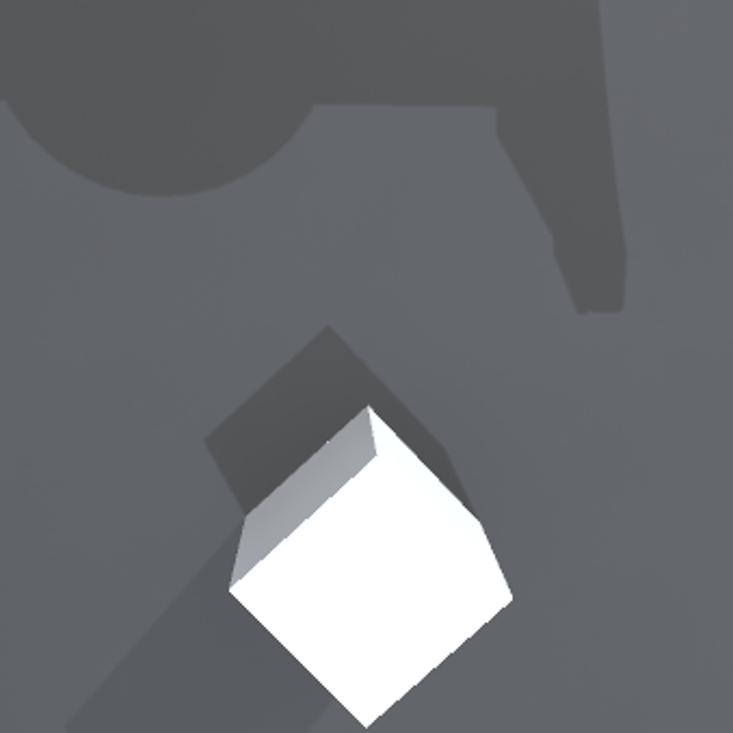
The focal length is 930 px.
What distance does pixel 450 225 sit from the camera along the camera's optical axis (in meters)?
0.17

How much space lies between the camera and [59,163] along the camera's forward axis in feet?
0.53

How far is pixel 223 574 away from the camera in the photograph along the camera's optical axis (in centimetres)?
18.0

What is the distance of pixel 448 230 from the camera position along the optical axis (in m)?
0.17

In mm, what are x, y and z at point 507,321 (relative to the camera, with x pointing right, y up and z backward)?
(26, 8, -172)

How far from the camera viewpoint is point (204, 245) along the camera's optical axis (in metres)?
0.17

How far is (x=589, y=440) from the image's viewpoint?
177 millimetres

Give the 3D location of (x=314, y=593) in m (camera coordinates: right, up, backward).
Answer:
(-0.008, -0.035, -0.148)

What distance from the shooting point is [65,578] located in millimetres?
178

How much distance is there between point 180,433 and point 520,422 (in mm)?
63

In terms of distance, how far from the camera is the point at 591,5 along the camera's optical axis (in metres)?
0.16

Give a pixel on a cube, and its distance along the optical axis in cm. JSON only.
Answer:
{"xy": [366, 567], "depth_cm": 14.7}
